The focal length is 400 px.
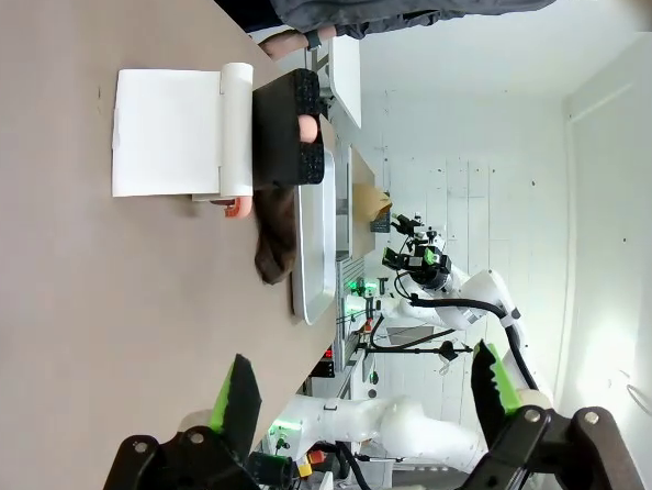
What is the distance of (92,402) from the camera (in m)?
0.244

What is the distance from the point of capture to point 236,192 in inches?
11.95

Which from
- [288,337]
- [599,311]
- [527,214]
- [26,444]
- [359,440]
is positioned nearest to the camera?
[26,444]

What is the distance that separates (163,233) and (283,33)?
59.0 cm

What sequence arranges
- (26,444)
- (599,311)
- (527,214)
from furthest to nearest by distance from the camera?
(527,214)
(599,311)
(26,444)

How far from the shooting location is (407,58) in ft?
10.326

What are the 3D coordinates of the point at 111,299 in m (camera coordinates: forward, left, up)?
(0.277, 0.168, -0.041)

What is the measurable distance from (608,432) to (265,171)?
282 millimetres

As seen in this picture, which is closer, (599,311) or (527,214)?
(599,311)

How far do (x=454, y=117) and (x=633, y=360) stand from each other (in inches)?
109.74

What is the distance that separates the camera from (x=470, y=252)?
3.777m

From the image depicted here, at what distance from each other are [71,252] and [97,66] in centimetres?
13.9

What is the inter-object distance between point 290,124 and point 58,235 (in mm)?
179

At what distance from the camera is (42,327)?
0.677 feet

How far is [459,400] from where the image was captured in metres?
3.670

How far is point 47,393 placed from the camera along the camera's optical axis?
20.3 centimetres

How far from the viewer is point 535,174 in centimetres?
348.7

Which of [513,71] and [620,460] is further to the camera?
[513,71]

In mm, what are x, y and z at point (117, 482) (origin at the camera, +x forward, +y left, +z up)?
(77, 52, -58)

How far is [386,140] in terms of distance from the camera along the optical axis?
397.2cm

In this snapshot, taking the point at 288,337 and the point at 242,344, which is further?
the point at 288,337

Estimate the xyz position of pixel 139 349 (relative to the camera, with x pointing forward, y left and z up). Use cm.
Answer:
(30.8, 16.1, -8.9)

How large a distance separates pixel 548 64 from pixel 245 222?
3.231 meters
